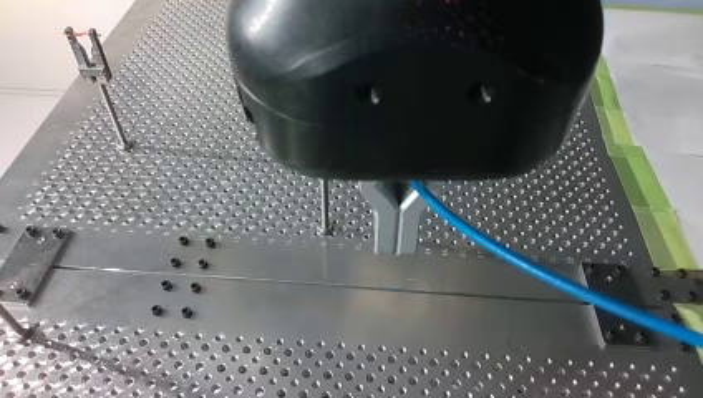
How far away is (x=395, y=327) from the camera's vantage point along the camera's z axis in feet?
1.68

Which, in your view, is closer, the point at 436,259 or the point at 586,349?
the point at 586,349

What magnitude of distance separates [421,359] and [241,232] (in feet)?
0.82

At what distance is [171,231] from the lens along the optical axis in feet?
1.92

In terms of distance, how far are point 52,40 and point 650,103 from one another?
1.75m

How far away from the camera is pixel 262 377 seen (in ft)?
1.54

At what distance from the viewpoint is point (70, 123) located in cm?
70.7

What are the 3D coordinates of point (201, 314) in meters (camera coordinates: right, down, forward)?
(-0.158, 0.101, 0.513)

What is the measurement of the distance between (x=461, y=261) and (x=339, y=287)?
0.14 meters

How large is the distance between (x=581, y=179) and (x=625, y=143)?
0.12 metres

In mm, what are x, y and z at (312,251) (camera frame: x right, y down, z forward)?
(-51, 42, 573)

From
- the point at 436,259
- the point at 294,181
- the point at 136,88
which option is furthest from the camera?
the point at 136,88

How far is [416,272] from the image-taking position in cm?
55.7

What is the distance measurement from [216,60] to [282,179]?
0.988ft

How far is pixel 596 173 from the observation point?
26.43 inches

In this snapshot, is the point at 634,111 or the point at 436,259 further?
the point at 634,111

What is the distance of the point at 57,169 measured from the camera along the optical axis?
0.64m

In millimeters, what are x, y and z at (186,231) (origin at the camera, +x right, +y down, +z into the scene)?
(-198, 19, 585)

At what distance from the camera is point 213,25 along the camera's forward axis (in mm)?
897

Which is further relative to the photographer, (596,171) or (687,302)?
(596,171)

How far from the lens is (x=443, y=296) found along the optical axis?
536 mm

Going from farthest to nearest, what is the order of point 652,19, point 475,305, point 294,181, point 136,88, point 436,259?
point 652,19
point 136,88
point 294,181
point 436,259
point 475,305

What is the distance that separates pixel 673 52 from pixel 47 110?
189.1 centimetres
